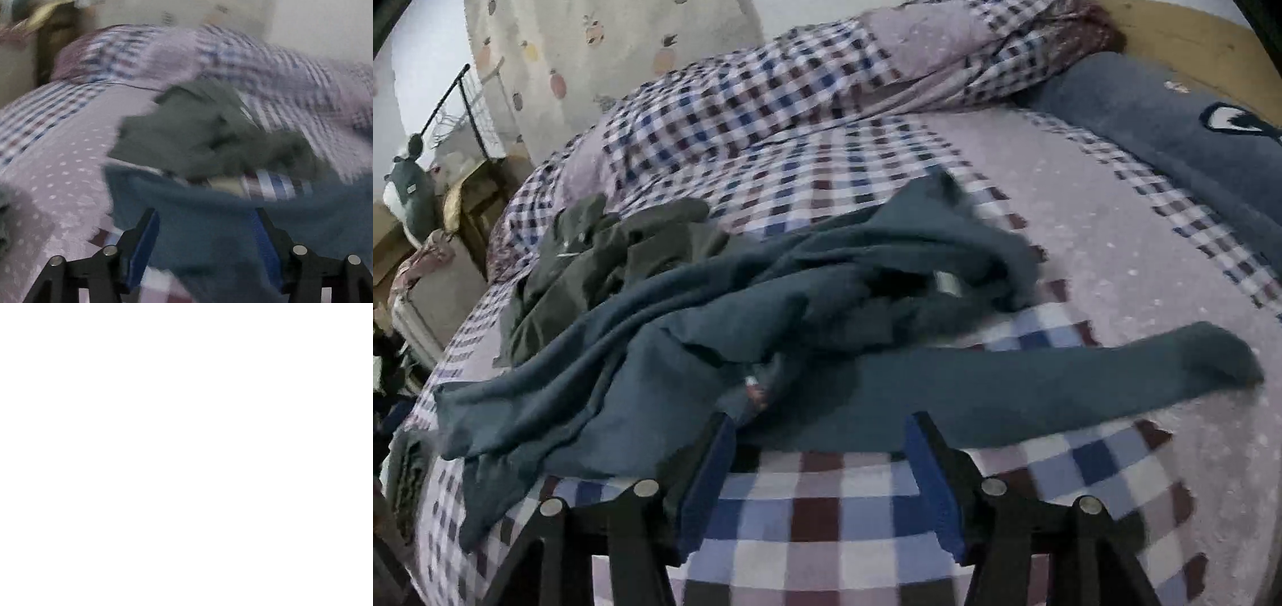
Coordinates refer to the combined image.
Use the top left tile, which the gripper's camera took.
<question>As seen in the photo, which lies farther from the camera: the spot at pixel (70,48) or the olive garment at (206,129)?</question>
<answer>spot at pixel (70,48)</answer>
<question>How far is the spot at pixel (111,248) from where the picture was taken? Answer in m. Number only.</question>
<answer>0.072</answer>
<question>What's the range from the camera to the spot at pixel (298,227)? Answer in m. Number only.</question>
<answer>0.213</answer>
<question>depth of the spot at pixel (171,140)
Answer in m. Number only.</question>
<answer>0.323</answer>
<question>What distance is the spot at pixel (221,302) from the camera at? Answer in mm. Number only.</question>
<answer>145</answer>
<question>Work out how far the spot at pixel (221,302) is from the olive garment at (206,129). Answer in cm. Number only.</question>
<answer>25.0</answer>
